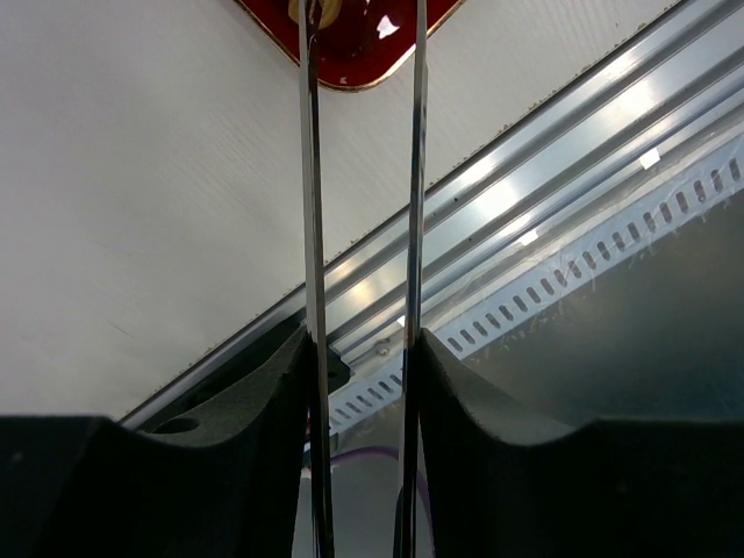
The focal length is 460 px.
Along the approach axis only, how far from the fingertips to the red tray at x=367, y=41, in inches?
about 6 inches
